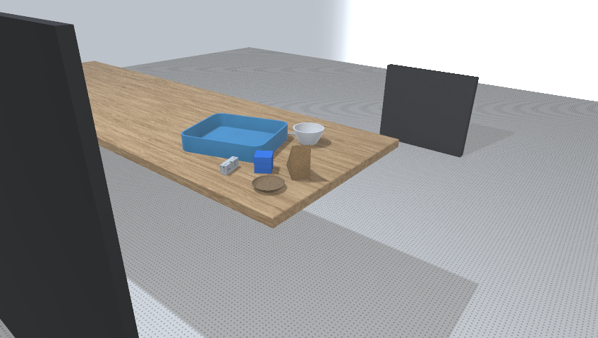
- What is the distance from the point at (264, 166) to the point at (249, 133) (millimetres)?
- 299 millimetres
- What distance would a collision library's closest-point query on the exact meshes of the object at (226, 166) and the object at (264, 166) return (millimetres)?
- 49 millimetres
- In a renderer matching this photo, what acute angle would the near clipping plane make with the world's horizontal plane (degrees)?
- 65°
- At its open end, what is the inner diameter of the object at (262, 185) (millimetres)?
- 79 millimetres
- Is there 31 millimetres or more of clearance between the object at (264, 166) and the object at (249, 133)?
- no
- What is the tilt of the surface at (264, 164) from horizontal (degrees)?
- 90°
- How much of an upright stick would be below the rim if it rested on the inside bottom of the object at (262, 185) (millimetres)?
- 10 millimetres
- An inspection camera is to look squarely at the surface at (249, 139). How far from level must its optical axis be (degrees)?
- 90°
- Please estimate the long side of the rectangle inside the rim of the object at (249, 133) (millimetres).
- 261 millimetres
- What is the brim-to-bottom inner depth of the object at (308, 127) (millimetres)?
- 46 millimetres
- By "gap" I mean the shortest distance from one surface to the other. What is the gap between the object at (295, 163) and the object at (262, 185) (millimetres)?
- 29 millimetres
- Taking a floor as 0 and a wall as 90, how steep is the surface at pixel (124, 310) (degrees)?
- 90°
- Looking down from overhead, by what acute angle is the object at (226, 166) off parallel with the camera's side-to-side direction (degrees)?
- 68°
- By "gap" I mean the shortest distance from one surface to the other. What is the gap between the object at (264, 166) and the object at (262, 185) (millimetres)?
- 36 millimetres
